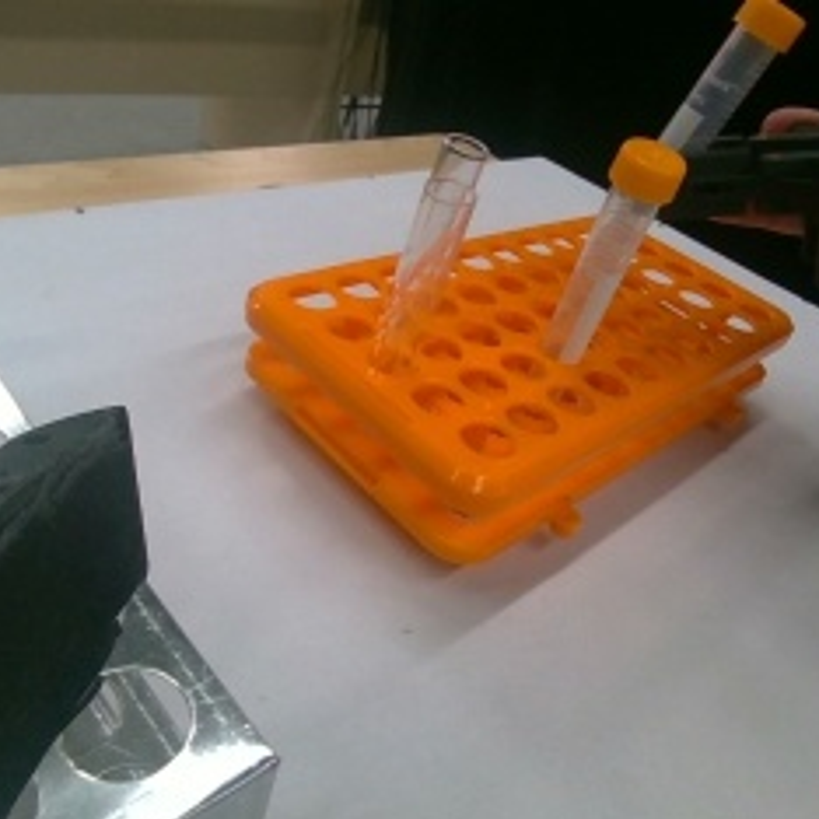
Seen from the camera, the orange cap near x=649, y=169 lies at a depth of 23 cm.
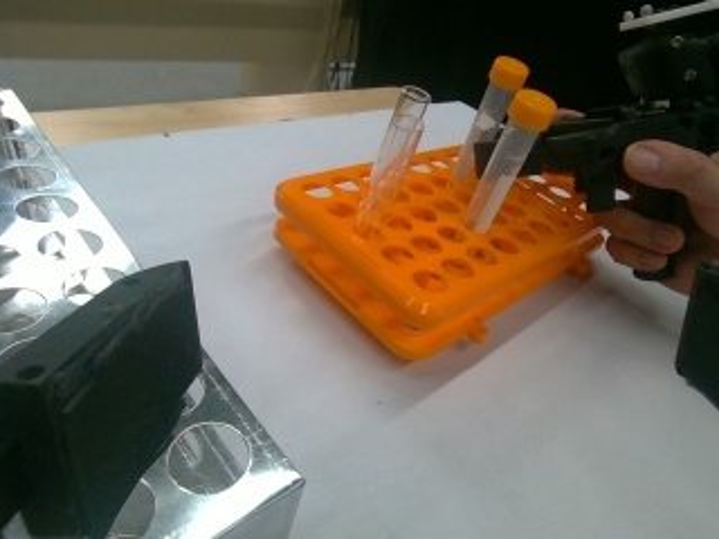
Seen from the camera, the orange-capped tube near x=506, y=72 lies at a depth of 28 cm.
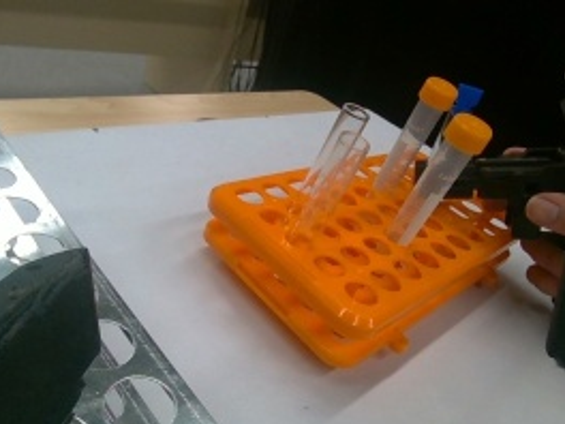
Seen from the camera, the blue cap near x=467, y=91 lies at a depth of 30 cm.
